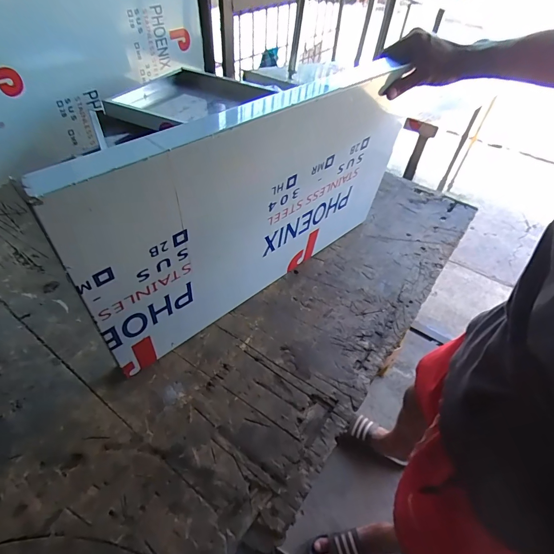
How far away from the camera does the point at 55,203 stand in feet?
0.86

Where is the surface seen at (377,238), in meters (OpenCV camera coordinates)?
(0.216, -0.083, 0.750)

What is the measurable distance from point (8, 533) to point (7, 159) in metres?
0.96

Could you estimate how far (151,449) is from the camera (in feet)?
1.45

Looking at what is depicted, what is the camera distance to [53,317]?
57.9cm

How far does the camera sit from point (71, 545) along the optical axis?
36.9cm

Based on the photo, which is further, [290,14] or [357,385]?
[290,14]

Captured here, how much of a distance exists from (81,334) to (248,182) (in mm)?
374

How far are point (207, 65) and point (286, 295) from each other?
136.0cm

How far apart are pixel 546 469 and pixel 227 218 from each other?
0.42m

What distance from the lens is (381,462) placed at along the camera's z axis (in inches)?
46.56

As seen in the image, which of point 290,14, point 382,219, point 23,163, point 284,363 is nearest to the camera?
point 284,363

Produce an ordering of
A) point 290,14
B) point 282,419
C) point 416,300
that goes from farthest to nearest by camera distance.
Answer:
1. point 290,14
2. point 416,300
3. point 282,419

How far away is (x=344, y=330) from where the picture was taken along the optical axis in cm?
58.3

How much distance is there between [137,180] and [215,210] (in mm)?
107

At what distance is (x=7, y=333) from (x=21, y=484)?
0.809ft

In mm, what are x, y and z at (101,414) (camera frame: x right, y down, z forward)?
(-238, 186, 472)

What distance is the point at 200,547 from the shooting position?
0.38 meters

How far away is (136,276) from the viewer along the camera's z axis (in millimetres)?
377

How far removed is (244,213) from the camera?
433 mm

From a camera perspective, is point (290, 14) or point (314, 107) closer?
point (314, 107)

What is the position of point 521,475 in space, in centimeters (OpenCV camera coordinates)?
(25.4, 20.7, 36.2)

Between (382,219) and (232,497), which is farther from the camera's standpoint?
(382,219)
